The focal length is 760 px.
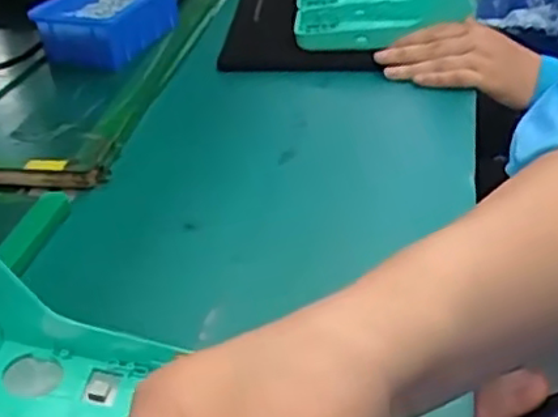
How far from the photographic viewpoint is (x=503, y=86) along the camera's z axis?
2.346ft

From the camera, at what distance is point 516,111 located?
741mm

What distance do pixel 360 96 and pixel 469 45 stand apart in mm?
111

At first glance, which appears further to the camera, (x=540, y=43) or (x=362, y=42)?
(x=540, y=43)

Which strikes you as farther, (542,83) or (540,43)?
(540,43)

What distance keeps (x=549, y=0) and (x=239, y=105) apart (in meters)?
0.977

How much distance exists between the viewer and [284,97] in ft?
2.334

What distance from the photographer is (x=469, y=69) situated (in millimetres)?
704

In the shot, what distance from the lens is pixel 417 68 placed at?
28.40 inches

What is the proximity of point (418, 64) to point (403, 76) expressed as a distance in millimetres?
18

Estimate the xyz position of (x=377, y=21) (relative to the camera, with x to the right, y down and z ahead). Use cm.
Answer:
(10.0, -19.1, 79.3)

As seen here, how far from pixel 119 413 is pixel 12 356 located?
6.4 cm

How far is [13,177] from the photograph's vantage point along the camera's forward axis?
0.595m

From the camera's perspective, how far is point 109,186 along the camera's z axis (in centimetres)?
59.0

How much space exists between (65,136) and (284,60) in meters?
0.251

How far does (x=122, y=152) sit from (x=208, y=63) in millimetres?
190

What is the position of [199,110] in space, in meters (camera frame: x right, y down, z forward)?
(-0.072, -0.089, 0.692)

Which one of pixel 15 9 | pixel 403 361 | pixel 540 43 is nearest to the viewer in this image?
pixel 403 361

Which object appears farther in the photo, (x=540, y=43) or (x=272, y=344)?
(x=540, y=43)

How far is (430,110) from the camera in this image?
692mm

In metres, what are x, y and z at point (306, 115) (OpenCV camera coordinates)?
(0.024, -0.082, 0.683)

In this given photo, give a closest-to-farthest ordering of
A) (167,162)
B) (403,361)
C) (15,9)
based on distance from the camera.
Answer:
(403,361), (167,162), (15,9)

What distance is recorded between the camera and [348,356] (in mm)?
219
